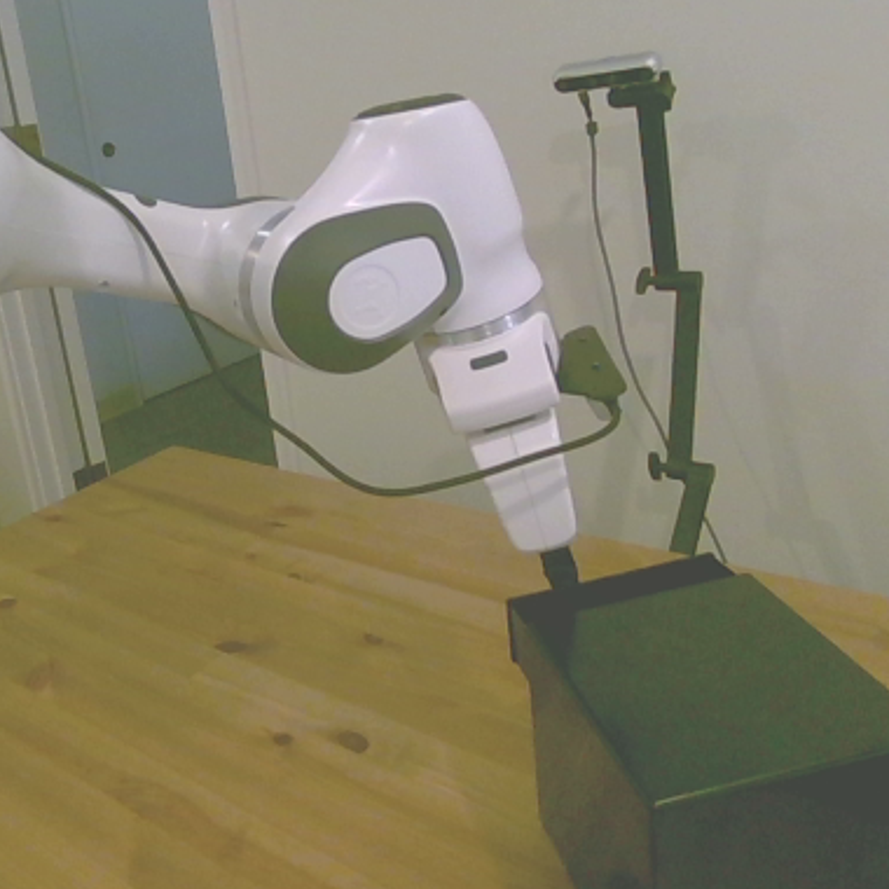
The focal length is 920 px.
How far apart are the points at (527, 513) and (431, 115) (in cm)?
22.5
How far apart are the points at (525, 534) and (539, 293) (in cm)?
14.0
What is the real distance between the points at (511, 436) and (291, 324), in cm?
13.8
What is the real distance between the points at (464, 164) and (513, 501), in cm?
18.7
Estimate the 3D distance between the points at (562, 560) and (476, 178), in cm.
27.2
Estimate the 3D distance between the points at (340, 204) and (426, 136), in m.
0.061
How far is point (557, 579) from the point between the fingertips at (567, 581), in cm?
1.4
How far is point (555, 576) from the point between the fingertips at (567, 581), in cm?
1.7
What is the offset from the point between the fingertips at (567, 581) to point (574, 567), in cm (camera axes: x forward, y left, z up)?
-1.6, 0.0, 1.4
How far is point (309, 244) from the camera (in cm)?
47.5
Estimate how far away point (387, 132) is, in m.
0.501
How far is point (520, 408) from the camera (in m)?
0.500
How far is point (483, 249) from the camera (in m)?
0.519
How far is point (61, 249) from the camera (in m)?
0.517
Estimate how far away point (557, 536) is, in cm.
51.2
